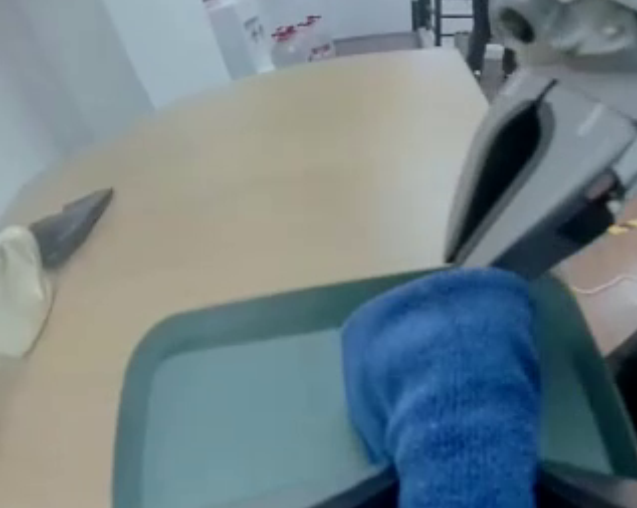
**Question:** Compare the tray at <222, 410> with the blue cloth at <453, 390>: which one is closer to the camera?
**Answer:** The blue cloth

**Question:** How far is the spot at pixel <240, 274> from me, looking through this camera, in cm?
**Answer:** 19.6 centimetres

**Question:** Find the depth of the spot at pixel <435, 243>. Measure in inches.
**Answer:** 6.4 inches

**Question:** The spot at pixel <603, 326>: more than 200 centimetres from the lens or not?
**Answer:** No

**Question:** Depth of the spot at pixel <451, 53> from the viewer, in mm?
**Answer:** 384 millimetres

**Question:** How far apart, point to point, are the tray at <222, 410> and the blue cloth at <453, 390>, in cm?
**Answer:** 11.6 centimetres

